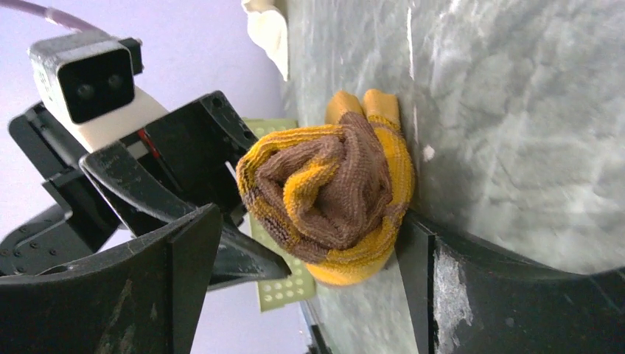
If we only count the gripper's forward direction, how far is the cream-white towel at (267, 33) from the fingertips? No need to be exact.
~0.41 m
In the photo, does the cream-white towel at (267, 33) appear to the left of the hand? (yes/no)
yes
